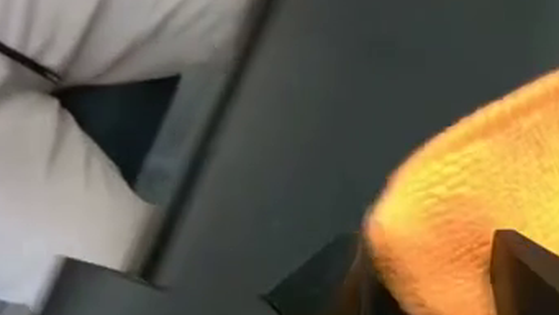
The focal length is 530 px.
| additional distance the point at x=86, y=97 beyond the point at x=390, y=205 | 60.6 cm |
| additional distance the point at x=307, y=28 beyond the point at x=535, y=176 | 5.6 cm |
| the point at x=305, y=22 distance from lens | 16.2 cm |
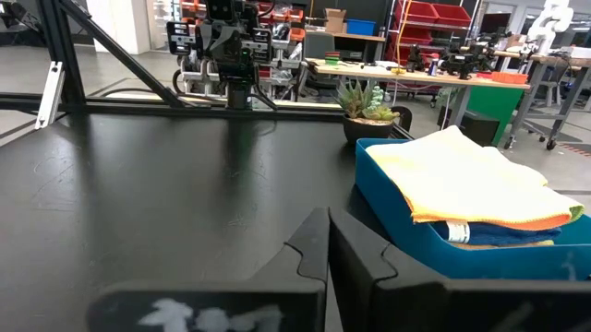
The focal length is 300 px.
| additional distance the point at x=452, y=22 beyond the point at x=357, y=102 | 292.0 cm |
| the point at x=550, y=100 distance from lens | 321.3 cm |
